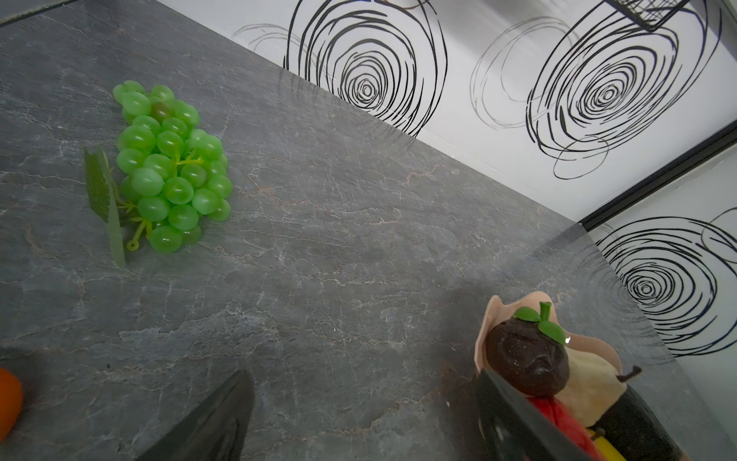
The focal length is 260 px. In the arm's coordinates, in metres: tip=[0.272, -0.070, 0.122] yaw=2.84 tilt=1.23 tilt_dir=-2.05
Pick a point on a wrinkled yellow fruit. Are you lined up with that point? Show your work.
Wrinkled yellow fruit: at (592, 391)
Where the gripper would land if lowered straight down: (285, 427)
Error right in the picture ≈ 0.231 m
Error up in the picture ≈ 0.024 m
Picture right, in the arm's axes = (cos(yaw), sin(yaw)) = (cos(2.84), sin(2.84)) = (-0.955, 0.297)
Picture up, in the arm's axes = (-sin(yaw), cos(yaw)) = (-0.297, -0.955)
Move = error right × picture right + error up × picture up = 0.231 × (-0.955, 0.297) + 0.024 × (-0.297, -0.955) = (-0.228, 0.046) m
Target = tip + move = (0.272, -0.070) + (-0.228, 0.046) = (0.044, -0.024) m
Length of the move = √((-0.228)² + 0.046²) = 0.233 m
Lined up (within 0.02 m)? 0.233 ≥ 0.02, so no
